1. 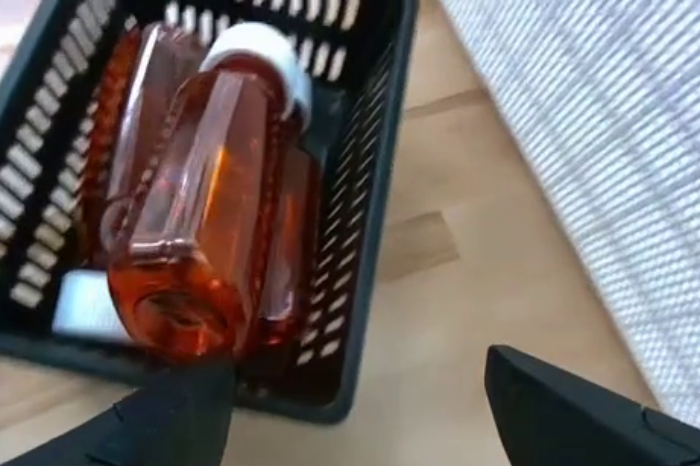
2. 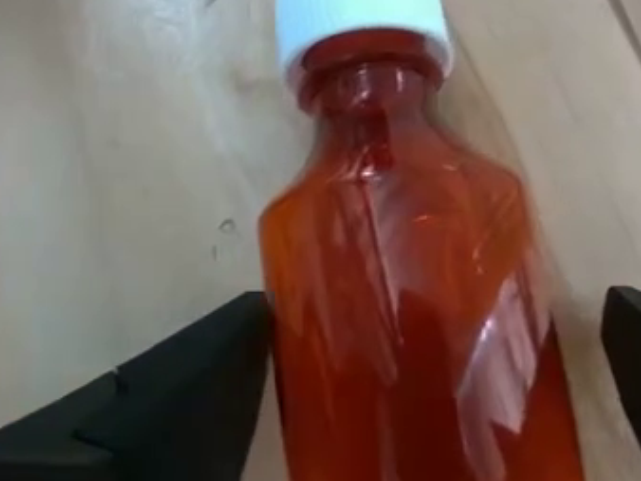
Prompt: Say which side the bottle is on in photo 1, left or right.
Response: left

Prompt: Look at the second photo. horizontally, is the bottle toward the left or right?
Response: right

